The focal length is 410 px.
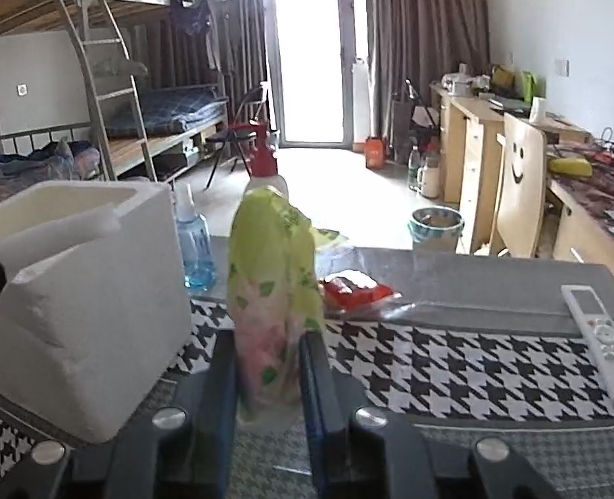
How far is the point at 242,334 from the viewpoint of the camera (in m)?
0.110

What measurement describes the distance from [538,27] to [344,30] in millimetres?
2002

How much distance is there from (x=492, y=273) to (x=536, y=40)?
91.88 inches

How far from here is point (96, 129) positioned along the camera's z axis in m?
1.676

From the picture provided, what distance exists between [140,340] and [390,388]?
0.700ft

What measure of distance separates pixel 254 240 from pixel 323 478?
0.073m

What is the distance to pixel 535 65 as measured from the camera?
2.043 meters

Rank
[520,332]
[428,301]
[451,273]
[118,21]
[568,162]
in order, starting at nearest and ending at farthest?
[520,332], [428,301], [451,273], [568,162], [118,21]

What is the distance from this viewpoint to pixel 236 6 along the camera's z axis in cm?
325.7

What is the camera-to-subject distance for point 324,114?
150.91 inches

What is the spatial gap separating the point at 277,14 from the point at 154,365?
3.915 meters

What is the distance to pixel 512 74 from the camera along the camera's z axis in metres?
2.450

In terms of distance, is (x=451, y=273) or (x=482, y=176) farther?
(x=482, y=176)

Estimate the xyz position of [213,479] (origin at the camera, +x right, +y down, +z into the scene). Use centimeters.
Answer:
(-1.7, 4.3, 6.6)

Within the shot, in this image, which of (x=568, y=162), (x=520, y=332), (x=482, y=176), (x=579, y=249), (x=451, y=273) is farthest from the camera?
(x=482, y=176)

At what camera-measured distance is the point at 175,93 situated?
3522 millimetres

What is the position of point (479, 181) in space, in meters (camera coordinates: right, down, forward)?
(0.784, -0.301, 1.689)

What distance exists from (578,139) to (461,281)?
1.548 metres

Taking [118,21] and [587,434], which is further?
[118,21]

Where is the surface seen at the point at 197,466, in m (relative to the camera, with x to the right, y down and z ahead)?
(-0.020, 0.043, 0.068)

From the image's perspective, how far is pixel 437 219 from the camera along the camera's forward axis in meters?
1.829

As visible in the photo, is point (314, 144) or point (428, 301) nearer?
point (428, 301)

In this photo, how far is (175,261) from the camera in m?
0.342
